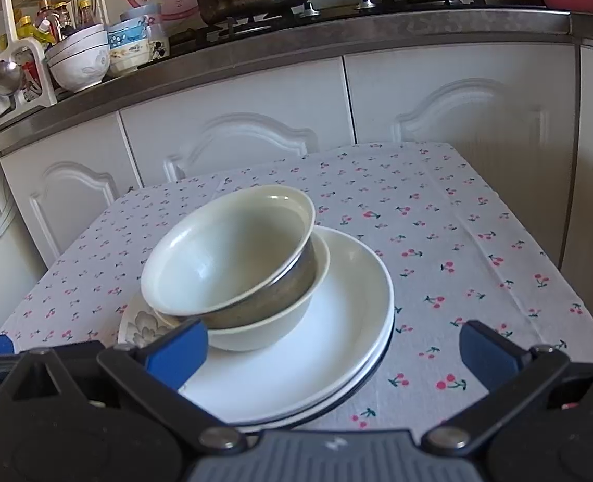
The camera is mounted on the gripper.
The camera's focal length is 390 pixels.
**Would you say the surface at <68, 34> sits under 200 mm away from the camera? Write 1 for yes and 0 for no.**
0

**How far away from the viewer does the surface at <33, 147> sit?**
Approximately 610 mm.

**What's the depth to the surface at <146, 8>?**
Approximately 714 mm.

